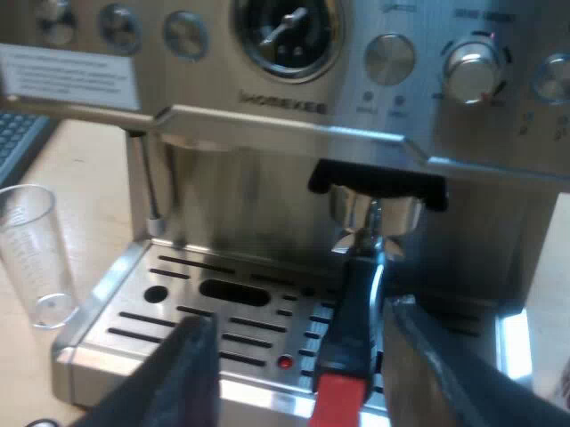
dist the point at (99, 306) to the point at (416, 270) in millimetres? Answer in JSON. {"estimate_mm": 237}
Which is farther from the spot the photo was taken from, the point at (99, 306) or the point at (142, 91)? Answer in JSON. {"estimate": "point at (99, 306)"}
In this picture, how far from the camera is the point at (188, 127) in millimetres? Answer in JSON. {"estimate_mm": 256}
How far off is the point at (416, 270) from whoever took this picture in millimetres? Answer in JSON. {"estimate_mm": 414}
how far between the point at (474, 243) and the point at (188, 127)
Give it in millimetres. Answer in JSON. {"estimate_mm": 230}
